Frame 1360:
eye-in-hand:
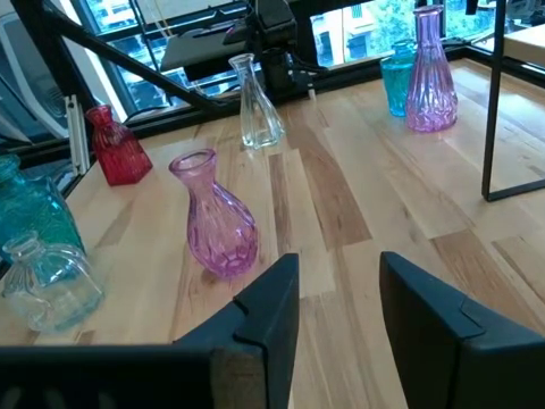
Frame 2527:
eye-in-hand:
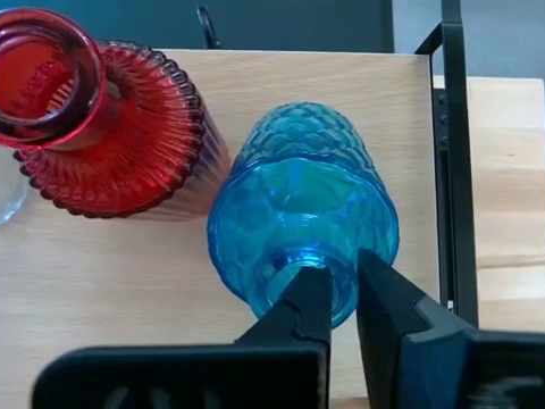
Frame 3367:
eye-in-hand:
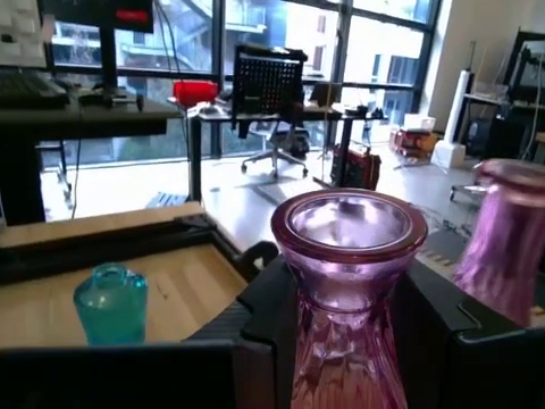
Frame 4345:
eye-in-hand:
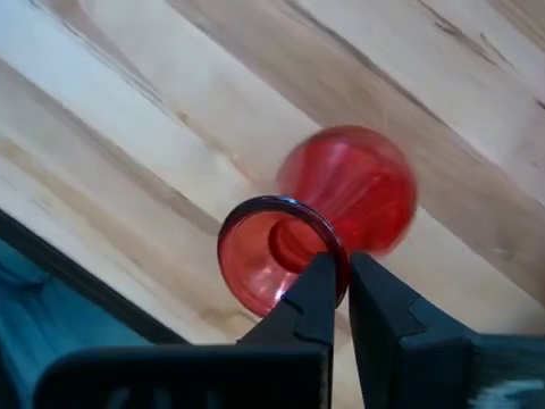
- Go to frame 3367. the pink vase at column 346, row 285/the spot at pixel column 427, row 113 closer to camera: the pink vase at column 346, row 285
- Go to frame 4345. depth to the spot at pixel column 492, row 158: 19.3 cm
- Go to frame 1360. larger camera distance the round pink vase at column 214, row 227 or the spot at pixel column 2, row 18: the spot at pixel column 2, row 18
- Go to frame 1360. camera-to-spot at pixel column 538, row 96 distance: 47.6 cm
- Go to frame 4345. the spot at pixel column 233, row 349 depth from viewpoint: 3.6 cm
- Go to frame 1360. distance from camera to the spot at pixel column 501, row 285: 25.2 cm
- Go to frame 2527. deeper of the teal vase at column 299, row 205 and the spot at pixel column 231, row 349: the teal vase at column 299, row 205
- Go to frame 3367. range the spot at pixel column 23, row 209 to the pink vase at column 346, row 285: 97.1 cm
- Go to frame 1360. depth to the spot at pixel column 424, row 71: 44.5 cm
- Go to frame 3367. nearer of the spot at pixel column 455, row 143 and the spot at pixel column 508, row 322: the spot at pixel column 508, row 322
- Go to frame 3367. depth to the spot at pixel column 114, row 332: 39.0 cm
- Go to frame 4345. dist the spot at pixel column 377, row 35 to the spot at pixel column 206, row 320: 21.6 cm
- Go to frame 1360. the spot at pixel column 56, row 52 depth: 65.5 cm
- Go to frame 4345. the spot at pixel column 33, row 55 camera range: 23.2 cm
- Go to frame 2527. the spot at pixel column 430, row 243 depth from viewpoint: 20.6 cm
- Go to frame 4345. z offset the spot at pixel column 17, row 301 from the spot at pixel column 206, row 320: 17.3 cm
